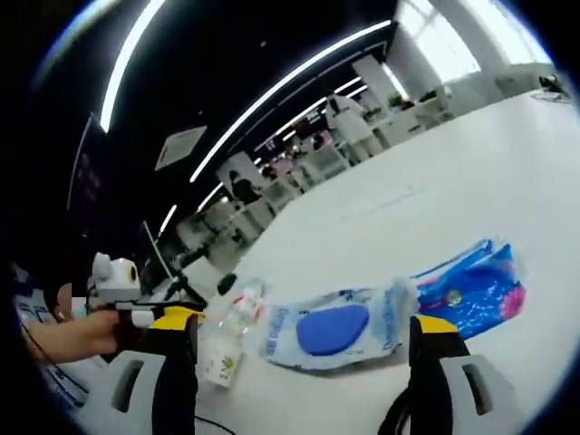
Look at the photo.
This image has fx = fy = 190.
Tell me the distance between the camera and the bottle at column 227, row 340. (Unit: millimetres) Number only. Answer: 263
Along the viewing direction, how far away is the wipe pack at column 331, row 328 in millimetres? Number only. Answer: 223
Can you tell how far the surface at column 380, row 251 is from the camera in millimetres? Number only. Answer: 313
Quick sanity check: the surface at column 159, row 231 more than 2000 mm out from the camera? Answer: yes
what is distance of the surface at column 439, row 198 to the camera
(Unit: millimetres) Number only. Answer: 304
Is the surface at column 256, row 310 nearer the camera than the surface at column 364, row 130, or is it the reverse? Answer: surface at column 256, row 310
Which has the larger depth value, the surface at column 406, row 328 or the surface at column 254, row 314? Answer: surface at column 254, row 314
